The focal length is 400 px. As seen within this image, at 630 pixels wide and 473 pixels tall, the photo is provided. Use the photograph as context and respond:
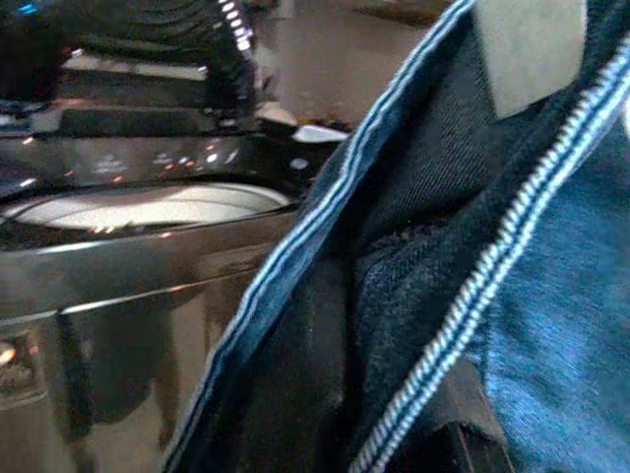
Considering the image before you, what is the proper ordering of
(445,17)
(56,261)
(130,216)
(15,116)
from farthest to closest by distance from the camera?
1. (130,216)
2. (15,116)
3. (56,261)
4. (445,17)

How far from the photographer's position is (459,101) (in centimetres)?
7.9

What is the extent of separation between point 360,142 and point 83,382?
31.8 cm

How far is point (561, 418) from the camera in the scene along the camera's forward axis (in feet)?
0.326

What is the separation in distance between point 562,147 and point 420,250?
0.088ft

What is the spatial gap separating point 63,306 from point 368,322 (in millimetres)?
283

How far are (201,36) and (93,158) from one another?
10.50 inches

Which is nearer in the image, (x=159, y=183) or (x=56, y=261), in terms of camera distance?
(x=56, y=261)

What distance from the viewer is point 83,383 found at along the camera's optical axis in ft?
0.992

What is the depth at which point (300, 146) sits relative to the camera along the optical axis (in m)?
0.644

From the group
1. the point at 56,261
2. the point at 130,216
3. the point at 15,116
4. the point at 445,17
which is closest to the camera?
the point at 445,17

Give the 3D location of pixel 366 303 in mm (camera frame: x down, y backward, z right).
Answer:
(12, -74, 9)

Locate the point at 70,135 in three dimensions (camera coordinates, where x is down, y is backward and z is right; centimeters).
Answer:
(-14.1, -55.5, -34.4)

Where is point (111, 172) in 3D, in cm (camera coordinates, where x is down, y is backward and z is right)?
(-9.4, -58.7, -30.2)

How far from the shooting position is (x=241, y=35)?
674 millimetres

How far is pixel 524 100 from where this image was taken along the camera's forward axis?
0.231 feet

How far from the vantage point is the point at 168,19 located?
2.048 feet

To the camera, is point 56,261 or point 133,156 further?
point 133,156

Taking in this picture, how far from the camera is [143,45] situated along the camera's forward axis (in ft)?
2.030

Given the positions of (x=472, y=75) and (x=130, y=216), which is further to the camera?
(x=130, y=216)

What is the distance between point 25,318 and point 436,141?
297mm

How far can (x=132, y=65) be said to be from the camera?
623mm
